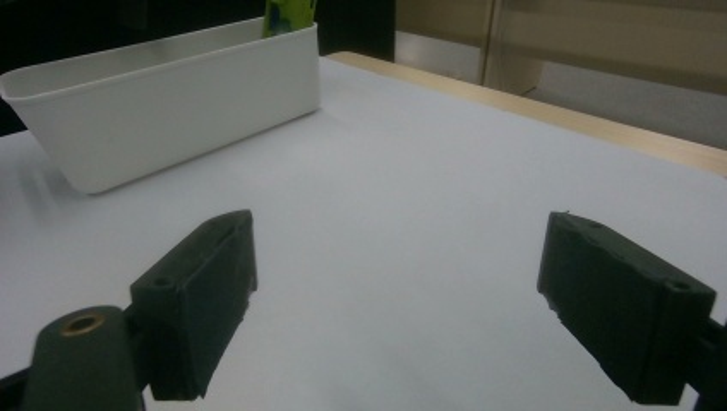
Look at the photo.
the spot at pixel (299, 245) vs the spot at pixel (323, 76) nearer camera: The spot at pixel (299, 245).
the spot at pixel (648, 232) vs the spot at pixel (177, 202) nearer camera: The spot at pixel (648, 232).
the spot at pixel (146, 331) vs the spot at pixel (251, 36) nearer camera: The spot at pixel (146, 331).
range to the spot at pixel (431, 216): 28.7 cm.
